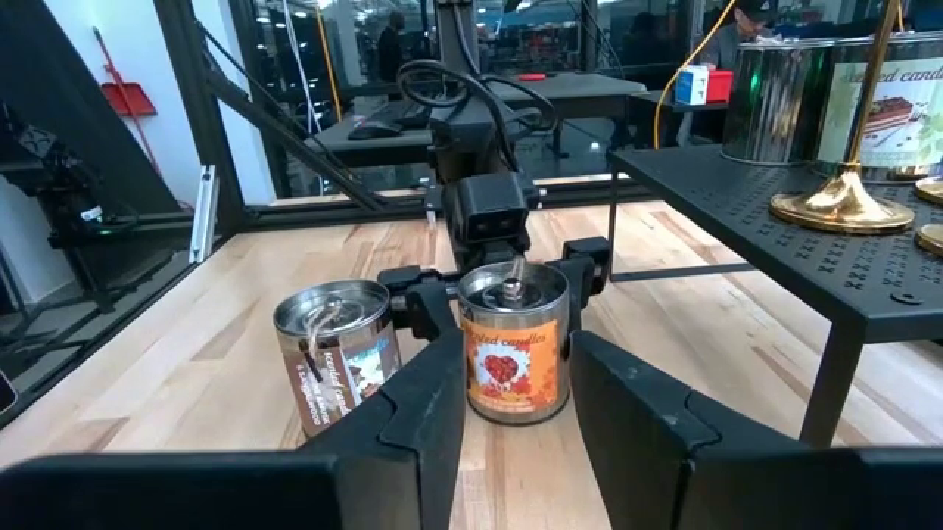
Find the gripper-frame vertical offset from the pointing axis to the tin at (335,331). Move 8.1 centimeters down.
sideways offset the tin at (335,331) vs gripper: Just about 9.4 centimeters left.
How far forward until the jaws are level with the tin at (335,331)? 15.8 centimeters forward.
